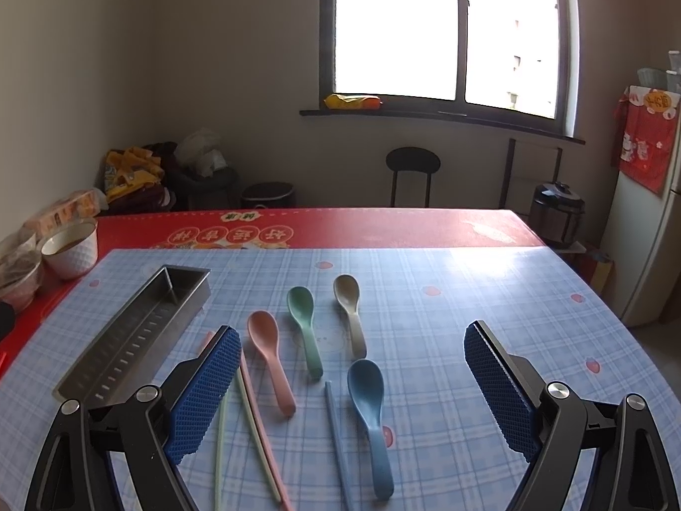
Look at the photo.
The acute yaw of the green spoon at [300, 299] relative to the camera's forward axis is 16 degrees.
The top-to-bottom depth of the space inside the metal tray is 0.039 m.
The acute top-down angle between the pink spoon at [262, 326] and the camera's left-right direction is 73 degrees.
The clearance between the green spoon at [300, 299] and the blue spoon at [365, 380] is 0.032 m.
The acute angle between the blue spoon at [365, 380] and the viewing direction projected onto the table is 9 degrees.
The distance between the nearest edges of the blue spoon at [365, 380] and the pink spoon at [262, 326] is 0.056 m.
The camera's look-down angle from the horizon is 30 degrees.
